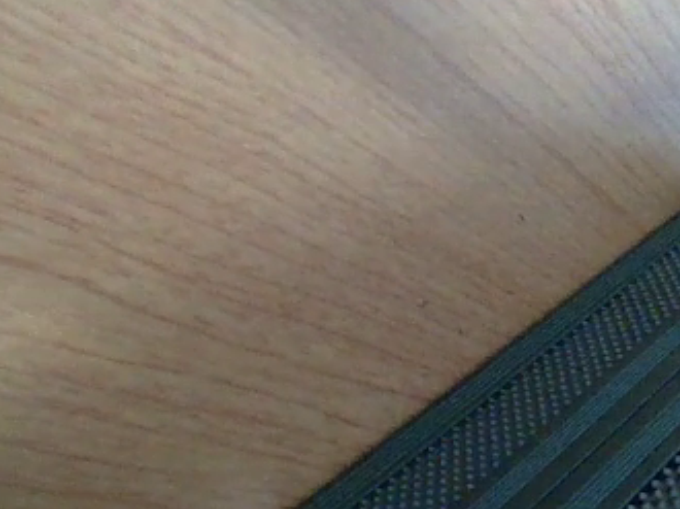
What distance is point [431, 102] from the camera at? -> ~13.3 cm
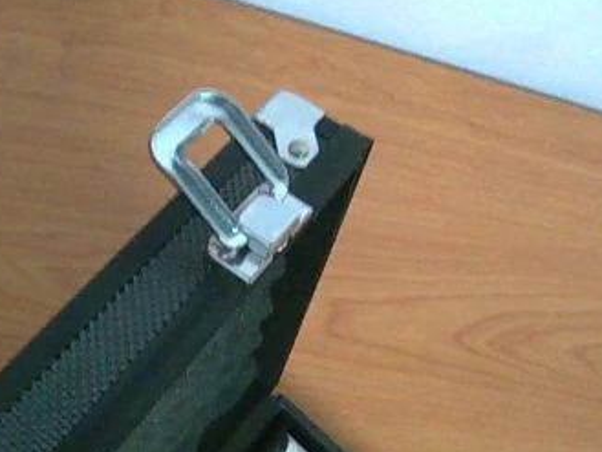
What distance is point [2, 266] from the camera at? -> ~36.4 cm
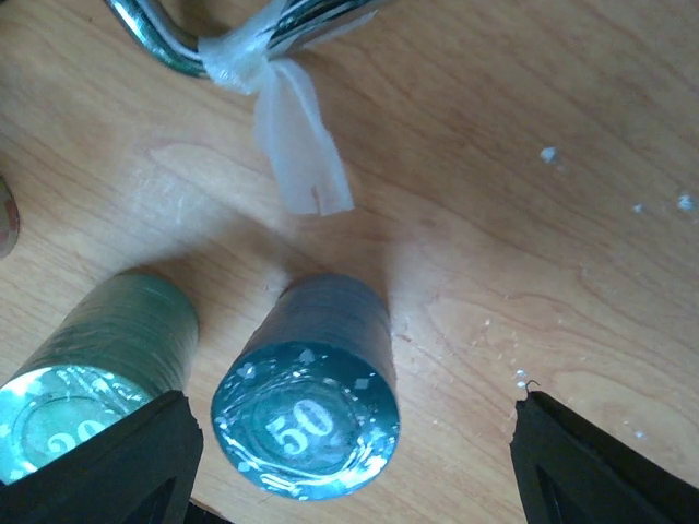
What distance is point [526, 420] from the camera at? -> ~8.6 cm
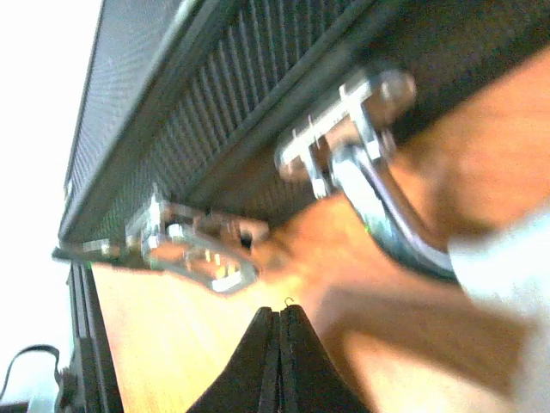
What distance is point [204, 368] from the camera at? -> ~14.0 cm
